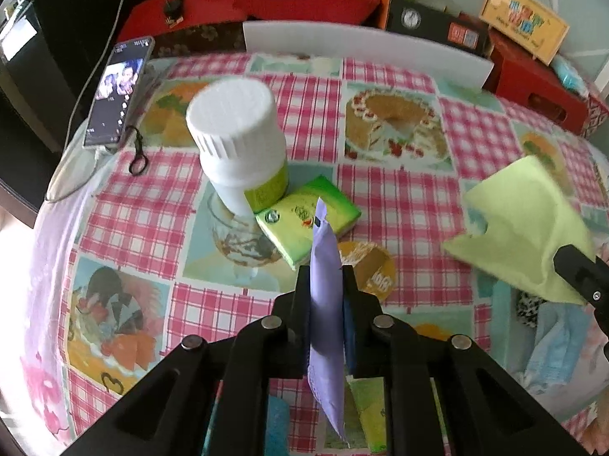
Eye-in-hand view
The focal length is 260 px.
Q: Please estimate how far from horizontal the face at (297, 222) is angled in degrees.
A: 4°
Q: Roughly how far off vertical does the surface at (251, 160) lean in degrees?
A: 3°
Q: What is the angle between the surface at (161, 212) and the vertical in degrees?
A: 90°
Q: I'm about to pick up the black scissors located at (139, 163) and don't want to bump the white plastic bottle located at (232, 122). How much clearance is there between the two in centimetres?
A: 11.4 centimetres
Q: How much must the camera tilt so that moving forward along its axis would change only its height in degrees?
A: 20°
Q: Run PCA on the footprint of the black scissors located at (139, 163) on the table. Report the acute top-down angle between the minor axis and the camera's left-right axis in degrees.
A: 33°
